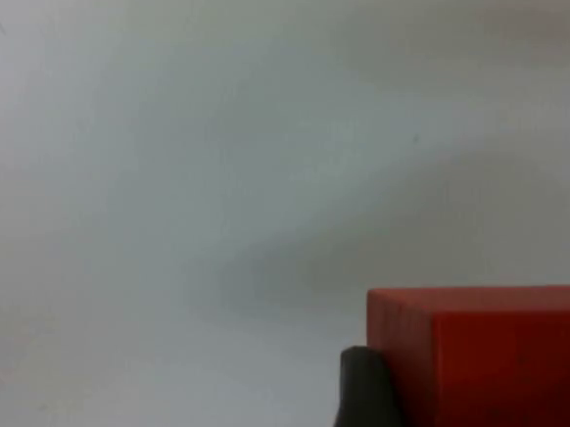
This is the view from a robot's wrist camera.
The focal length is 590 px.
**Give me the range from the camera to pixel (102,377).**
8.3 inches

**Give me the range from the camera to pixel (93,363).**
8.3 inches

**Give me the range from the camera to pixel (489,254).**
8.6 inches

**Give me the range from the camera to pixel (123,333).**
8.3 inches

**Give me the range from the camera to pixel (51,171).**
8.2 inches

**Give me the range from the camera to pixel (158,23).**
8.2 inches

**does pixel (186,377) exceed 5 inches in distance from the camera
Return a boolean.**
true

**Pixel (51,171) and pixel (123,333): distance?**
2.4 inches

